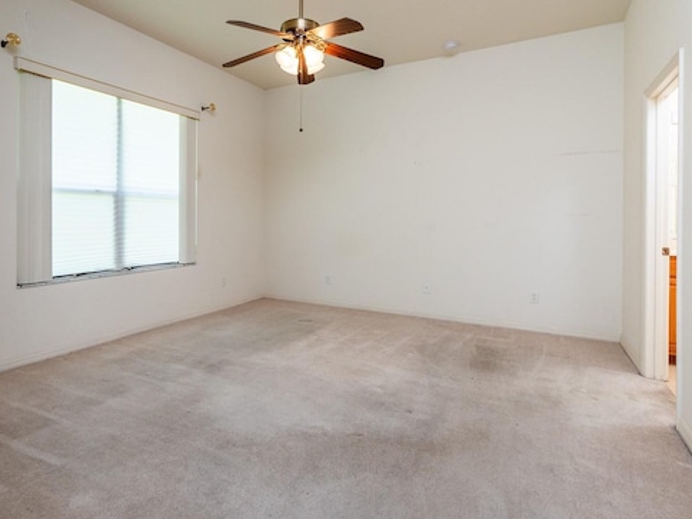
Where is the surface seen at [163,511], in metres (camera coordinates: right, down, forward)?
(-0.72, 0.97, 1.57)

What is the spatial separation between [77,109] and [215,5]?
150 centimetres

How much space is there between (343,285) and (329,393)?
8.29 feet

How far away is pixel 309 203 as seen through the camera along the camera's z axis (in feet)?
17.1

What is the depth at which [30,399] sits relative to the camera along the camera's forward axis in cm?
241

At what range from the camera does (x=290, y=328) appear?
13.5 feet

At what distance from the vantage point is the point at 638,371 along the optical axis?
312 cm

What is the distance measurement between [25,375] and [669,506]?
3.77m

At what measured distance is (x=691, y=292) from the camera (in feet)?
6.78

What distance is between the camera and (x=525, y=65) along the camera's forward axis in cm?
394

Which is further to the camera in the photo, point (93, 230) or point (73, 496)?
point (93, 230)

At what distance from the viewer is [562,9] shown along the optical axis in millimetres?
3292

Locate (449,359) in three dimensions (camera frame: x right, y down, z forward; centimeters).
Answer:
(83, 80, 330)

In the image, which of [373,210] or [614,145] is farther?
[373,210]

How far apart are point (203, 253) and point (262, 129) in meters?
2.05

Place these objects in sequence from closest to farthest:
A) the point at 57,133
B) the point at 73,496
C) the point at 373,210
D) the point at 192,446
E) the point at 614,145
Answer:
the point at 73,496 < the point at 192,446 < the point at 57,133 < the point at 614,145 < the point at 373,210

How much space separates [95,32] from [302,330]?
3.38 meters

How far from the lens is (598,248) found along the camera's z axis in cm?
386

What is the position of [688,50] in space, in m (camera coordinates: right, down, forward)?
(1.76, -1.09, 2.02)

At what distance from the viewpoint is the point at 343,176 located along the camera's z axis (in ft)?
16.3

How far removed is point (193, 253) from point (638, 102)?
4433 mm

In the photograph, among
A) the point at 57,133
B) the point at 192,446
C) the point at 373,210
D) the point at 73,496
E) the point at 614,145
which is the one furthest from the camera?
the point at 373,210
